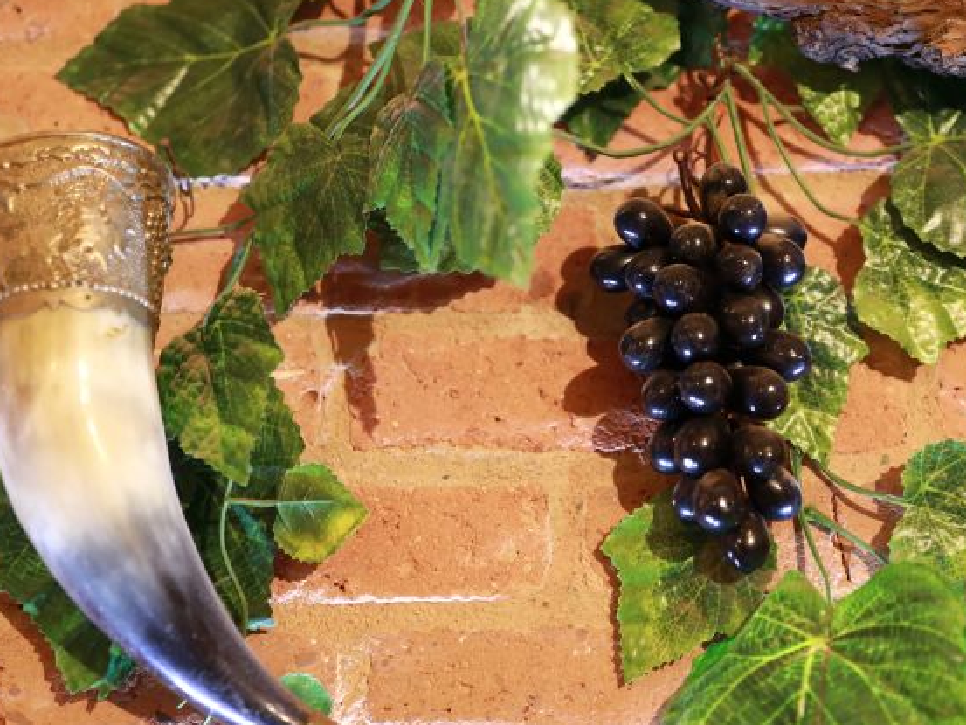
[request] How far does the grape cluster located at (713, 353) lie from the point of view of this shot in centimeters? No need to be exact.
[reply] About 89 cm.
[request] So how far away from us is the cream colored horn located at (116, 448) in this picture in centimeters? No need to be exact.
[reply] The cream colored horn located at (116, 448) sits about 86 cm away.
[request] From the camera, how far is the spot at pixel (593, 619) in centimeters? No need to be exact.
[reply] I'd say 94 cm.
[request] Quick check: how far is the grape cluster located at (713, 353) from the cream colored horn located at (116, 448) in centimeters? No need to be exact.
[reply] Around 29 cm.
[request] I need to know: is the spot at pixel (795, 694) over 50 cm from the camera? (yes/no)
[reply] yes
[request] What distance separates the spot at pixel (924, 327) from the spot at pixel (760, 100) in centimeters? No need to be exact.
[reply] 17 cm
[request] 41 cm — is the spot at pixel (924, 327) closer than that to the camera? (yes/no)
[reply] no
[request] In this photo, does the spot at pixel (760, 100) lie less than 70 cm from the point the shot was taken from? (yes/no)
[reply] no
